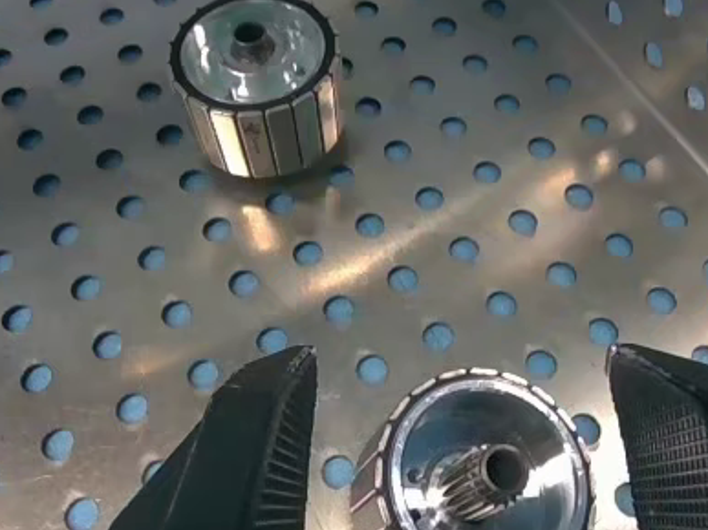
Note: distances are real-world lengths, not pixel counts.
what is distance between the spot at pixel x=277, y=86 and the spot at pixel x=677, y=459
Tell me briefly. roughly 12.6 cm
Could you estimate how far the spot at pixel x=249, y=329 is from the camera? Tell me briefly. 17.8 cm or so.
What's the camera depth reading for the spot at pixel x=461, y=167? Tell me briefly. Roughly 19.8 cm from the viewpoint.
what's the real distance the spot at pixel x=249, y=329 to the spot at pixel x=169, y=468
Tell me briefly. 10.4 cm or so.
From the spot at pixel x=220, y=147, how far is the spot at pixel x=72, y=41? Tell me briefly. roughly 8.0 cm
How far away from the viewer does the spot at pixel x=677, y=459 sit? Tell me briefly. Roughly 8.1 cm.
